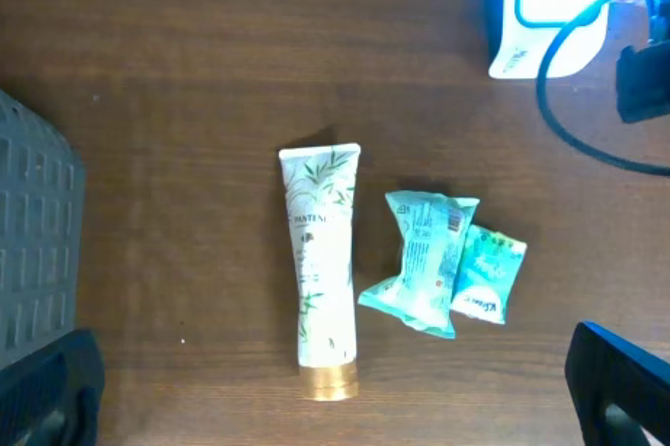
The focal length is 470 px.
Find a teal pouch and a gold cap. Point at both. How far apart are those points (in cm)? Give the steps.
Teal pouch: at (413, 294), depth ≈ 38.3 cm
Gold cap: at (329, 382), depth ≈ 37.7 cm
Offset in the image plane ≈ 9.8 cm
Depth offset = 38.3 − 37.7 = 0.6 cm
Total distance = √(offset in the image plane² + depth offset²) = √(9.8² + 0.6²) = 9.8 cm
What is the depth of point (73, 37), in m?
0.46
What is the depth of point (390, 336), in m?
0.43
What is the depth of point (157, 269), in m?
0.43
